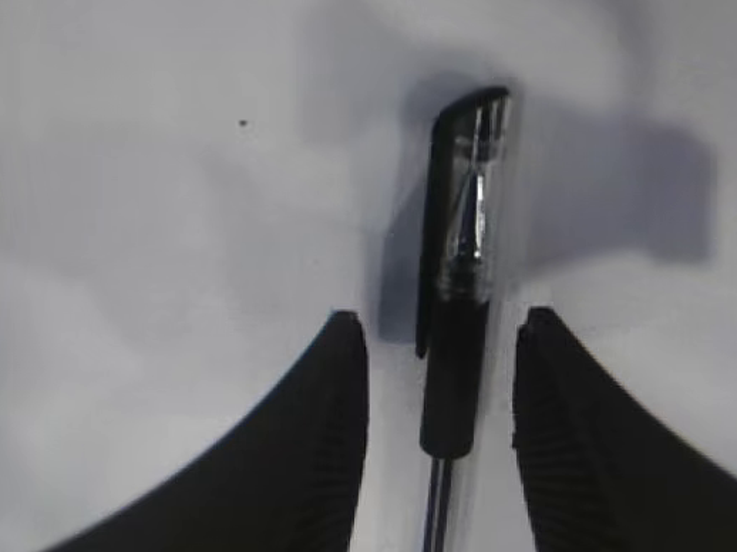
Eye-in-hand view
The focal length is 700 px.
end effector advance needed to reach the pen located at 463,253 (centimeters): 0.7
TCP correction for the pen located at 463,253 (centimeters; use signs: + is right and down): (0.5, -1.1)
